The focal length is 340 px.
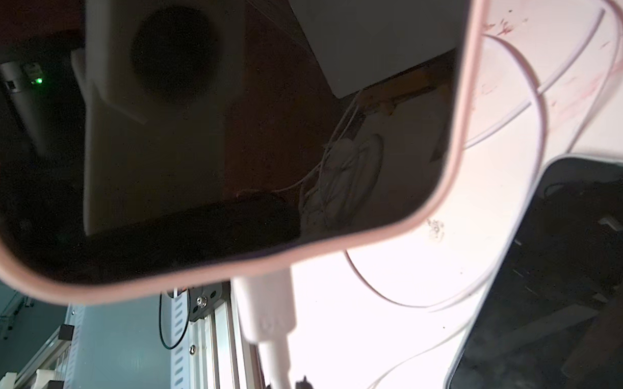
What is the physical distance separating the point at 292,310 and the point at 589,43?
0.257 metres

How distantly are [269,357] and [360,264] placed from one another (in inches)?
8.22

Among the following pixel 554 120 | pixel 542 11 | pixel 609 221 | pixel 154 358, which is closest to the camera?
pixel 609 221

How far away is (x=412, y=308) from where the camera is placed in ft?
0.776

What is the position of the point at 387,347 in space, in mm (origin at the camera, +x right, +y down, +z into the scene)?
(51, 98, 237)

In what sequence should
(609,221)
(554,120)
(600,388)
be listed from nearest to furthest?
(600,388) < (609,221) < (554,120)

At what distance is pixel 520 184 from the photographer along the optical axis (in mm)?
223

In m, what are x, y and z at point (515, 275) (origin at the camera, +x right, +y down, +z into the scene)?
(0.111, 0.042, 0.197)

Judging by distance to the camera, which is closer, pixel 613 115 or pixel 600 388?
pixel 600 388

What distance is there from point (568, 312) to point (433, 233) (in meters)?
0.086

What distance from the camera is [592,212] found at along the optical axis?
0.186 metres

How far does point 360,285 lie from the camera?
0.885 feet

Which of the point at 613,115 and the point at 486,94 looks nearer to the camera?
the point at 613,115

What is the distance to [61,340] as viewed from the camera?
65.7 centimetres

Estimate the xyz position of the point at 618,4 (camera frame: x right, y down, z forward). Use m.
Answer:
(0.183, -0.106, 0.226)

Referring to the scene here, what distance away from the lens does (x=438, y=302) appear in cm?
22.8

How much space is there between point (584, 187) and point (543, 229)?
0.027 m

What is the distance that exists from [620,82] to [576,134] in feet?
0.108

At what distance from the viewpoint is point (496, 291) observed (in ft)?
0.655

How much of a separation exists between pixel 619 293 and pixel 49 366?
932 millimetres

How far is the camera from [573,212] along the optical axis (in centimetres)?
19.1

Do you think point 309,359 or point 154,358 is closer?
point 309,359

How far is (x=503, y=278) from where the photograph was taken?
7.87 inches
